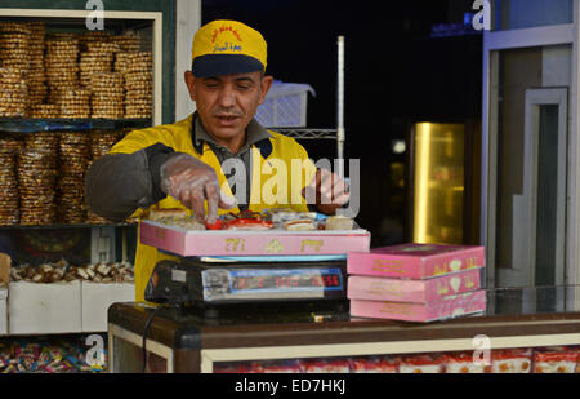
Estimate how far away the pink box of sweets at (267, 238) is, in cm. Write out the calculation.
Edge pixels: (138, 237), (369, 247)
Physical span: about 33.5 cm
Span in the image = sqrt((369 - 138)^2 + (247 - 237)^2) = 231 px
Focal length: about 1920 px
Distance from the camera = focal length * physical span / span in the image = 1920 * 33.5 / 231 = 278.4 cm
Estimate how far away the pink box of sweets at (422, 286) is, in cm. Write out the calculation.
Edge pixels: (347, 291), (481, 283)
Physical span: about 19.4 cm
Span in the image = sqrt((481 - 347)^2 + (291 - 283)^2) = 134 px
Distance from the camera = focal length * physical span / span in the image = 1920 * 19.4 / 134 = 278.0 cm
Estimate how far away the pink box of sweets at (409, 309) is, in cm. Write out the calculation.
Edge pixels: (349, 314), (486, 303)
Physical span: about 20.0 cm
Span in the image = sqrt((486 - 349)^2 + (314 - 303)^2) = 137 px
Distance from the camera = focal length * physical span / span in the image = 1920 * 20.0 / 137 = 280.3 cm
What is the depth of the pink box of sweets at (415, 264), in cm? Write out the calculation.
Edge pixels: (346, 259), (484, 263)
Physical span: about 19.9 cm
Span in the image = sqrt((484 - 346)^2 + (263 - 259)^2) = 138 px
Distance from the camera = focal length * physical span / span in the image = 1920 * 19.9 / 138 = 276.9 cm
